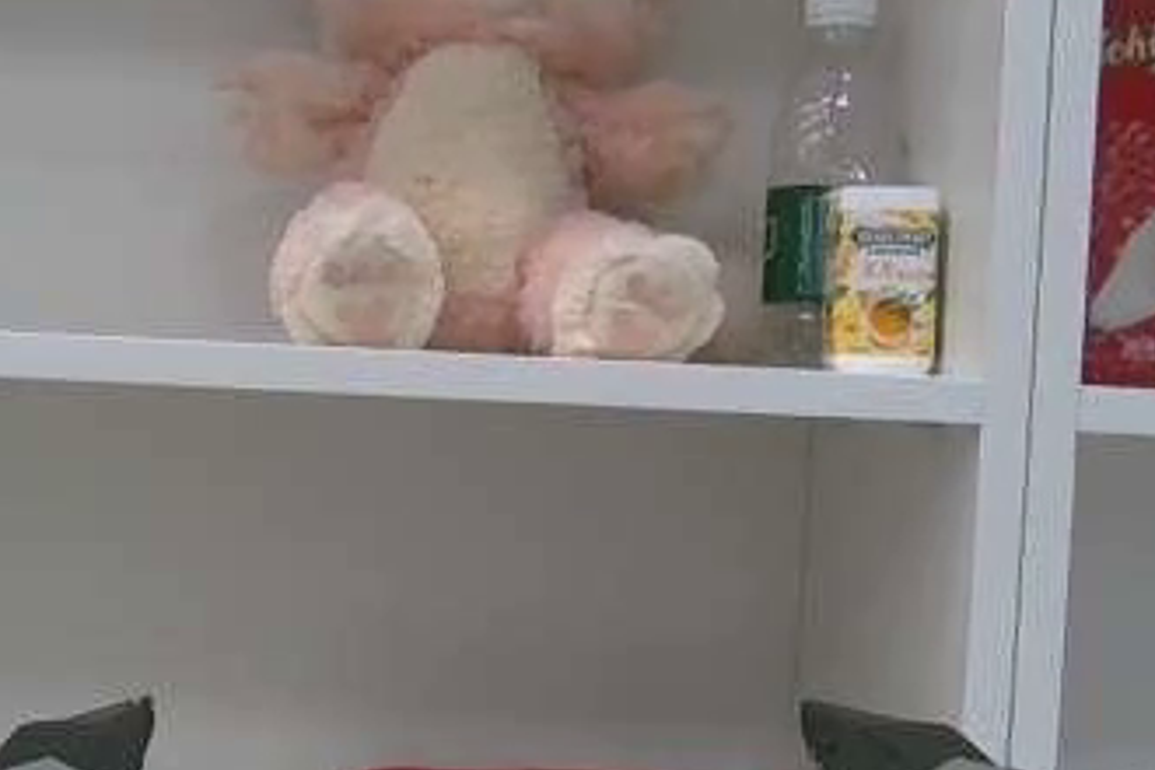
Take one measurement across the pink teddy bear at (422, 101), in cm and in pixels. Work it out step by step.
Real span ≈ 22.7 cm
Opposite edges: (235, 98), (715, 107)
Span in pixels = √((715 - 235)² + (107 - 98)²) = 480 px
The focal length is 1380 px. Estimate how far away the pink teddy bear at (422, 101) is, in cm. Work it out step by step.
Depth = focal length · real span / span in pixels = 1380 · 22.7 / 480 = 65.3 cm
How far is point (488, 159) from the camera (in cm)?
63.2
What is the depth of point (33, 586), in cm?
76.7
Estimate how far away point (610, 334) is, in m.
0.565
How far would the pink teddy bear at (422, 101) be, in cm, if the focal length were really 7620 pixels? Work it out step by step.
Depth = focal length · real span / span in pixels = 7620 · 22.7 / 480 = 360.4 cm
